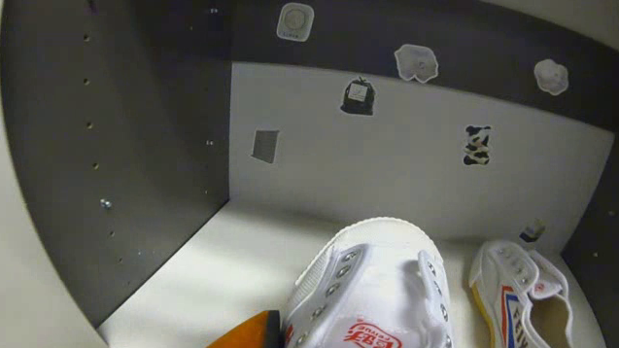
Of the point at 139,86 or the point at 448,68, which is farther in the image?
the point at 448,68

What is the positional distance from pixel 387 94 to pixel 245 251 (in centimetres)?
23.9

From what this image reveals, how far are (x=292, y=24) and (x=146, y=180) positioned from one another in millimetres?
224

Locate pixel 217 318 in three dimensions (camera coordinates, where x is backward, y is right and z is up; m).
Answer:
(-0.229, -0.076, -0.140)

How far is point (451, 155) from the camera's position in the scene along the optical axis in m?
0.314

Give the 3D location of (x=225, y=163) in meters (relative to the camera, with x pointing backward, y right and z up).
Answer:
(-0.374, -0.103, 0.014)

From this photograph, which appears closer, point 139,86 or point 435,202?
point 139,86

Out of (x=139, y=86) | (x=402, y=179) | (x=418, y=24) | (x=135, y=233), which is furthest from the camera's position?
(x=402, y=179)

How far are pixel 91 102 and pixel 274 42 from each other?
0.209 metres

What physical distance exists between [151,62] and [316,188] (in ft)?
0.798

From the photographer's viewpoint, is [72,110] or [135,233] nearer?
[72,110]

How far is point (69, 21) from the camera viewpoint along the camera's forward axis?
0.359 feet

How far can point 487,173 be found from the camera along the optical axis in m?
0.313

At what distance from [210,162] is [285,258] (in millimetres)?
145

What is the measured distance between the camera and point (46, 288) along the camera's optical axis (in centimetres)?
11.8

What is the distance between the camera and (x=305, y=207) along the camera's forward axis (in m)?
0.388

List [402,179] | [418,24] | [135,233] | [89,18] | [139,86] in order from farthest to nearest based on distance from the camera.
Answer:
[402,179] > [418,24] > [135,233] > [139,86] > [89,18]

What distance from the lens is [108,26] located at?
0.459 ft

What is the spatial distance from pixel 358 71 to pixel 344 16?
0.219 feet

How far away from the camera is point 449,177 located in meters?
0.326

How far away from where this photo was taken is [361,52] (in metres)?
0.287

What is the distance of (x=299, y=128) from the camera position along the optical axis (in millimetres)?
340

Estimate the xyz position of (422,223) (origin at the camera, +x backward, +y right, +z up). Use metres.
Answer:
(-0.361, 0.139, -0.069)
